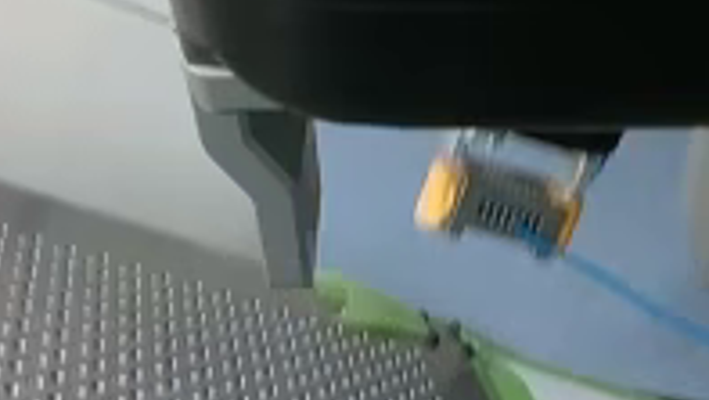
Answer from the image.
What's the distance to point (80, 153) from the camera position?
118.2 centimetres.

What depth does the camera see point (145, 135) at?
118.3 centimetres.

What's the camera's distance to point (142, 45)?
115.0 centimetres.

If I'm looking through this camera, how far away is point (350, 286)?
77.9 centimetres.

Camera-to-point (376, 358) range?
72.2 centimetres.

